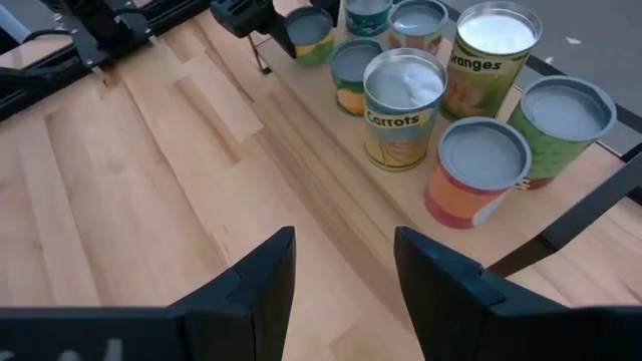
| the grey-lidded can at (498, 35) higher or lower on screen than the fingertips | higher |
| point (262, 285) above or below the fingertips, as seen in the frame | below |
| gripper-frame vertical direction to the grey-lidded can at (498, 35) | up |
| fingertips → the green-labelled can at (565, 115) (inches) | 9.7 |
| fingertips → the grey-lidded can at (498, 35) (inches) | 10.6 |
